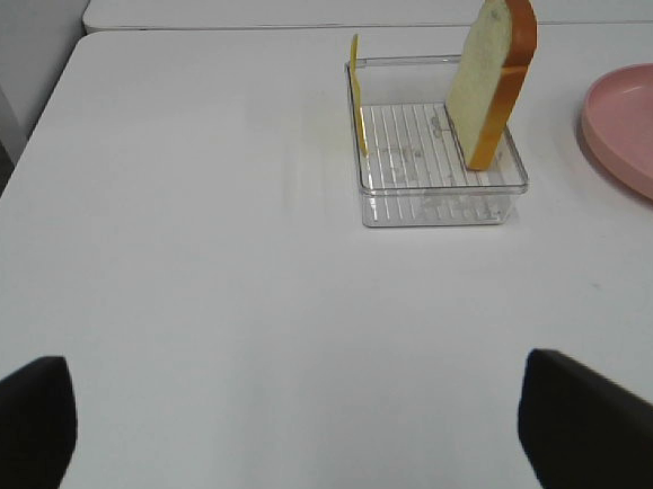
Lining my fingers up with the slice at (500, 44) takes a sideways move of 16.8 centimeters right.
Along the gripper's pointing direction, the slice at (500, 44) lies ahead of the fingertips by 37.2 centimeters.
